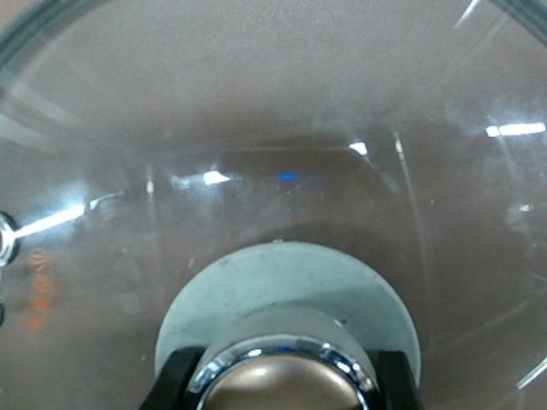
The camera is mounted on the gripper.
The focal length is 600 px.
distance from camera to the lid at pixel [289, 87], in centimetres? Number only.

17.4

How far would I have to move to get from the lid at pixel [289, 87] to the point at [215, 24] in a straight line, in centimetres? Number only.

2.8

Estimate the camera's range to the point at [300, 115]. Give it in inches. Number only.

6.9

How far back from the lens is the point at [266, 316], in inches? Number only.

5.6

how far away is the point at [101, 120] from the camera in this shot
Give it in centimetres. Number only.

18.4

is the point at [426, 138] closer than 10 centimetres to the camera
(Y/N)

N

